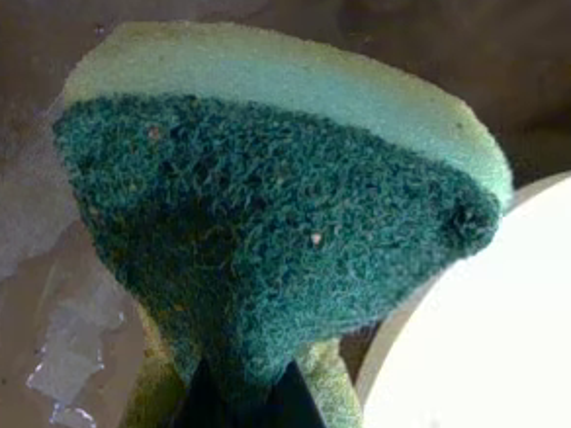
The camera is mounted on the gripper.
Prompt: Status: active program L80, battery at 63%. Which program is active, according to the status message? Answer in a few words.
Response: Program L80

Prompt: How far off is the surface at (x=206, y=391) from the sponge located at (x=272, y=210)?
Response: 1 inch

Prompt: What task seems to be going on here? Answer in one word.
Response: Cleaning

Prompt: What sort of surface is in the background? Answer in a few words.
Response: A wet-looking, shiny brown surface

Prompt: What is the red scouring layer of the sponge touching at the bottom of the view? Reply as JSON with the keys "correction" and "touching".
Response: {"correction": "The scouring layer is dark green, not red.", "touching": "dark gripper tips"}

